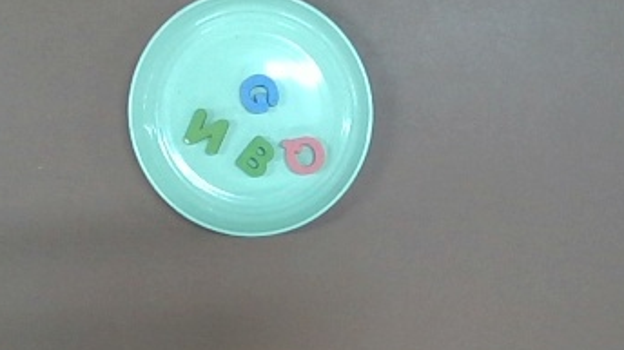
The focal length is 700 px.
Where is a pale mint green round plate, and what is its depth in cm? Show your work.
Position in the image: (249, 91)
Endpoints: (129, 112), (372, 112)
Size in the image = 372 - 129 = 243 px
True size: about 19.8 cm
Distance = focal length * true size / size in the image = 700 * 19.8 / 243 = 57.0 cm
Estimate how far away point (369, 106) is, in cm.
56.6
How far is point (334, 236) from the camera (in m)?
0.61
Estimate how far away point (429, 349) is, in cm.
62.3
